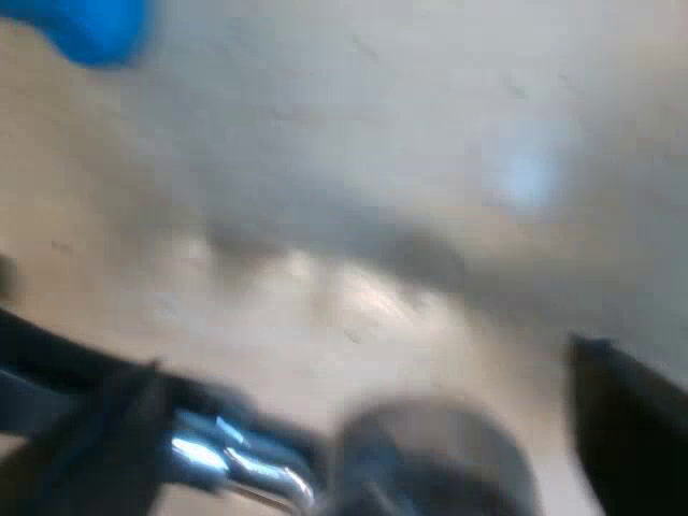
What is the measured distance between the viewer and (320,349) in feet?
0.840

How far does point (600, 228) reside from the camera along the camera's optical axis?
21.1 cm

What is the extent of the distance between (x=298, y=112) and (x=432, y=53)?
53 mm

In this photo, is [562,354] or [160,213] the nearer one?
[562,354]

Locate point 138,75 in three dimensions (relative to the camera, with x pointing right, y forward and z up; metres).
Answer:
(-0.085, 0.260, 0.076)

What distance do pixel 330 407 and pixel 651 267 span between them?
0.127 metres

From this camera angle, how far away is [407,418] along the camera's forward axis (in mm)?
247

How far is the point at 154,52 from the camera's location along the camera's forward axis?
0.256 meters

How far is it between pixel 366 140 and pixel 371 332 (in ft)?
0.233

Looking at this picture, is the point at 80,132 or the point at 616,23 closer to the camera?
the point at 616,23

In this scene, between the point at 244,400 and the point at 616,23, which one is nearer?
the point at 616,23

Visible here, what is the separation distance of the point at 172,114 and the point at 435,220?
0.370 ft

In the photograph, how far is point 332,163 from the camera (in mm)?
239

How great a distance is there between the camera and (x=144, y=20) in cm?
24.5

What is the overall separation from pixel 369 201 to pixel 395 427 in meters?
0.086

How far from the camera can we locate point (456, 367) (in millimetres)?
237

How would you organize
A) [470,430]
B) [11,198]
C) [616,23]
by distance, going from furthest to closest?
[11,198] → [470,430] → [616,23]

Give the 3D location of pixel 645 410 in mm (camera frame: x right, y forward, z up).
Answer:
(37, 84, -18)

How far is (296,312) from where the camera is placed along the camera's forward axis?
0.842 ft

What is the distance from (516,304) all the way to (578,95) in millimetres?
71

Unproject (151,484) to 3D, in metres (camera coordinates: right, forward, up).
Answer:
(-0.032, 0.103, -0.034)

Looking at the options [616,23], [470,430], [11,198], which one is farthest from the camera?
[11,198]

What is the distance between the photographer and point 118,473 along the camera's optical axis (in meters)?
0.092
